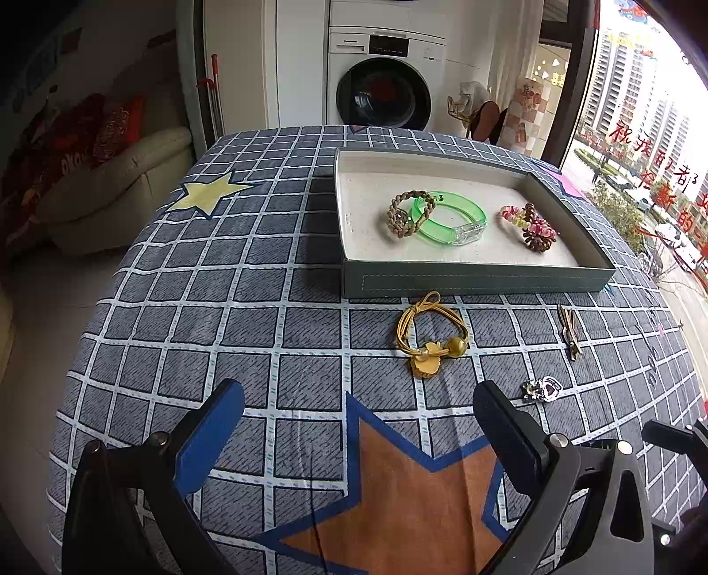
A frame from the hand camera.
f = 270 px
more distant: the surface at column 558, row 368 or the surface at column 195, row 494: the surface at column 558, row 368
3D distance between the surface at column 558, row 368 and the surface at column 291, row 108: 61.5 inches
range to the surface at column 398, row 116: 43.3 inches
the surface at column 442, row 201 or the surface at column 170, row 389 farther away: the surface at column 442, row 201
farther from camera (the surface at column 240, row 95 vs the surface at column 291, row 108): the surface at column 291, row 108
